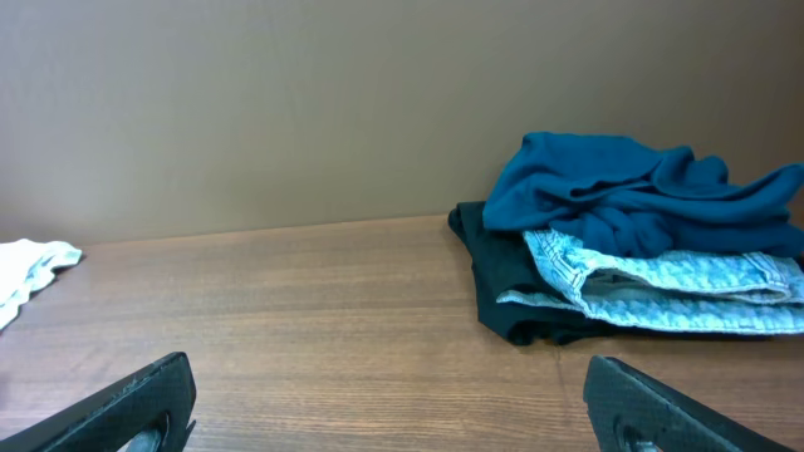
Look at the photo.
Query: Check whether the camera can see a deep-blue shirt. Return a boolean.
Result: true
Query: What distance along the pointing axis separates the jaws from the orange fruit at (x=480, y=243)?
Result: I'd need a view that shows the orange fruit, and this one doesn't.
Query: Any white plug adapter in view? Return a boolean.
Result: false
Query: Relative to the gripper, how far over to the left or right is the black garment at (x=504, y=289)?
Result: It comes to 0.097 metres to the right.
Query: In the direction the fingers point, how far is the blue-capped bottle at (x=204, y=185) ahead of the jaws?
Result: This photo doesn't show any blue-capped bottle.
